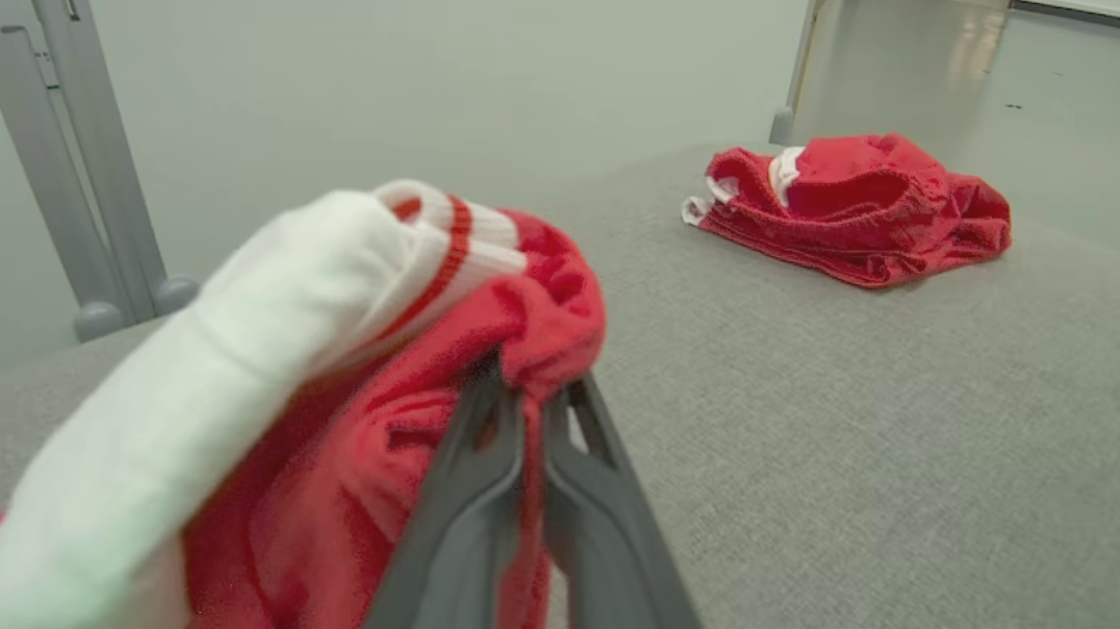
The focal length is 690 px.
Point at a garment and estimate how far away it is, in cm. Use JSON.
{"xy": [850, 207], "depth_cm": 38.5}
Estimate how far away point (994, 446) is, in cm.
27.5
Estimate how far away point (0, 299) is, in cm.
54.2
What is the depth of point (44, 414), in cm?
28.2
